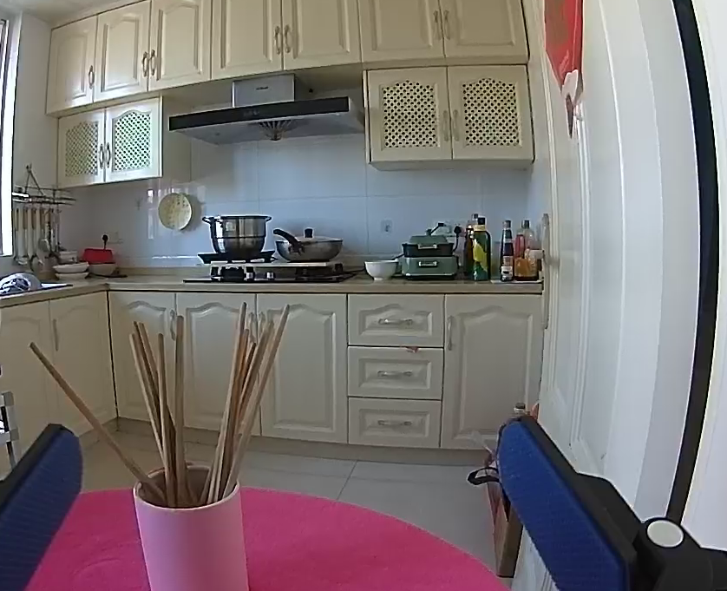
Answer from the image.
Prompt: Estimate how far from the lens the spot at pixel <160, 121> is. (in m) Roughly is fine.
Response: ~2.48 metres

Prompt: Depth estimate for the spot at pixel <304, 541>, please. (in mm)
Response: ~458 millimetres

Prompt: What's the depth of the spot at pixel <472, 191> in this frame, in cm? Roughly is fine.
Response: ~244 centimetres

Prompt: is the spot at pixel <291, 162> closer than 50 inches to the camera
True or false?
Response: False

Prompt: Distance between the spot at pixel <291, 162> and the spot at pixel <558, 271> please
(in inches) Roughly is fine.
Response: ~74 inches

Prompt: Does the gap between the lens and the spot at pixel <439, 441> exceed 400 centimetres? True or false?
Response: False

